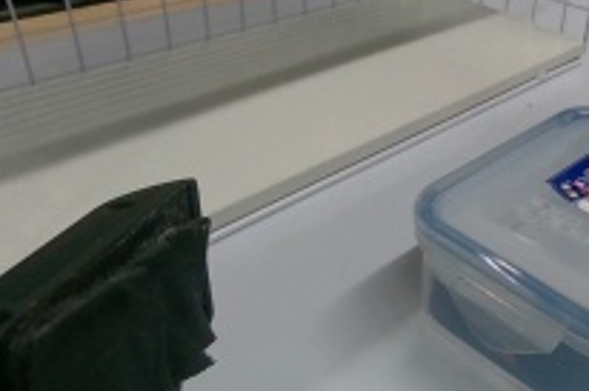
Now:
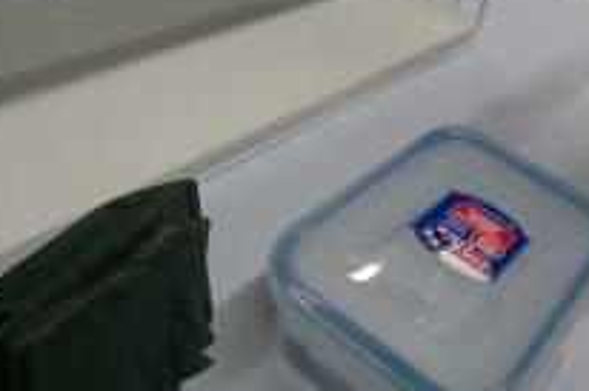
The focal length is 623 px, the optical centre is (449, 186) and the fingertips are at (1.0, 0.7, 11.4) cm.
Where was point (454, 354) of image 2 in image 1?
out of view
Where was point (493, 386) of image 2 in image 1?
out of view
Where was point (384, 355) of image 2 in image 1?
[528, 281]
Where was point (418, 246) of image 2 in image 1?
[557, 197]
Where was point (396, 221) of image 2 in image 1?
[533, 178]
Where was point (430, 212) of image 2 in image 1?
[566, 171]
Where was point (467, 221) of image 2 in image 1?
out of view
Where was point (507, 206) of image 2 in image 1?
out of view
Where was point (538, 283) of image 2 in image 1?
out of view
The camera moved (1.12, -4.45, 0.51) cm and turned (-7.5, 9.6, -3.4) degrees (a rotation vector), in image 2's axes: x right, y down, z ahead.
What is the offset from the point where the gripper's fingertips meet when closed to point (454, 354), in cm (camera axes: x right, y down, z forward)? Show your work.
Match in image 1: out of view, so can't triangulate
Depth ≈ 18.7 cm
Right of the camera = (x - centre x) × depth / focal length = (454 - 449) × 18.7 / 623 = 0.2 cm
Down from the camera = (y - centre y) × depth / focal length = (354 - 186) × 18.7 / 623 = 5.0 cm
From the fingertips = (right, down, depth) - fingertips = (0.2, 5.0, 18.7) - (1.0, 0.7, 11.4) = (-0.8, 4.3, 7.3) cm
Between the fingers? no
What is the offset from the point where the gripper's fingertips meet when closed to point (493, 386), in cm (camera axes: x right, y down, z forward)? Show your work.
Match in image 1: out of view, so can't triangulate
Depth ≈ 18.3 cm
Right of the camera = (x - centre x) × depth / focal length = (493 - 449) × 18.3 / 623 = 1.3 cm
Down from the camera = (y - centre y) × depth / focal length = (386 - 186) × 18.3 / 623 = 5.9 cm
From the fingertips = (right, down, depth) - fingertips = (1.3, 5.9, 18.3) - (1.0, 0.7, 11.4) = (0.3, 5.2, 6.9) cm
Between the fingers? no
